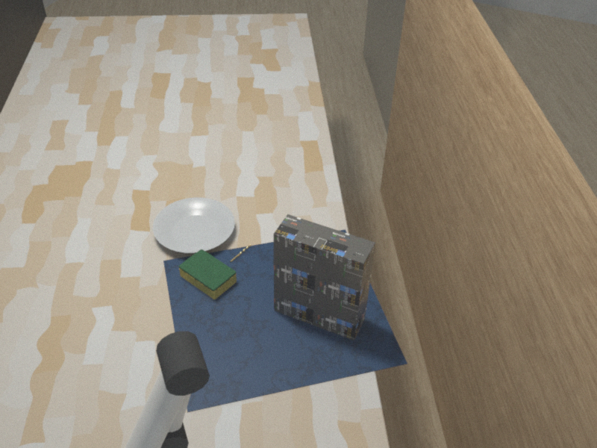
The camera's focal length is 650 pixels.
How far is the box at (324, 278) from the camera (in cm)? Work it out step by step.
Real size: about 18.3 cm
Endpoints: (273, 262), (368, 292)
Size in pixels = sqrt((368 - 273)^2 + (292 - 262)^2) = 100 px
Depth = focal length * real size / size in pixels = 650 * 18.3 / 100 = 119.0 cm
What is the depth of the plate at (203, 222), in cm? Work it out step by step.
Real size: about 18.0 cm
Endpoints: (153, 231), (233, 218)
Size in pixels = sqrt((233 - 153)^2 + (231 - 218)^2) = 81 px
Depth = focal length * real size / size in pixels = 650 * 18.0 / 81 = 144.4 cm
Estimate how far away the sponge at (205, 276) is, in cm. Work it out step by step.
Real size: about 7.4 cm
Endpoints: (197, 288), (217, 259)
Size in pixels = sqrt((217 - 197)^2 + (288 - 259)^2) = 35 px
Depth = focal length * real size / size in pixels = 650 * 7.4 / 35 = 137.4 cm
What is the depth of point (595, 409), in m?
1.105
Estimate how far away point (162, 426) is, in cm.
81.0
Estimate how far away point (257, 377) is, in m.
1.189
